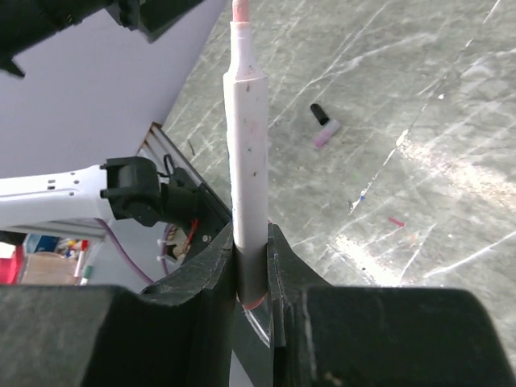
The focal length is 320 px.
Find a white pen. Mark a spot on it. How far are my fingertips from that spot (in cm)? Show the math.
Where the fingertips would meet: pixel (252, 231), depth: about 14.9 cm
White pen: pixel (246, 97), depth: about 8.6 cm
Ahead = object depth - fingertip depth = 8.6 - 14.9 = -6.3 cm
Right of the fingertips: about 0.0 cm
Down from the fingertips: about -4.4 cm
Straight-line distance = sqrt(ahead^2 + right^2 + down^2) = sqrt((-6.3)^2 + 0.0^2 + (-4.4)^2) = 7.7 cm
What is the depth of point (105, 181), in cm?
41.6
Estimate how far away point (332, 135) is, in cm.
38.5
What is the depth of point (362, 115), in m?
0.363
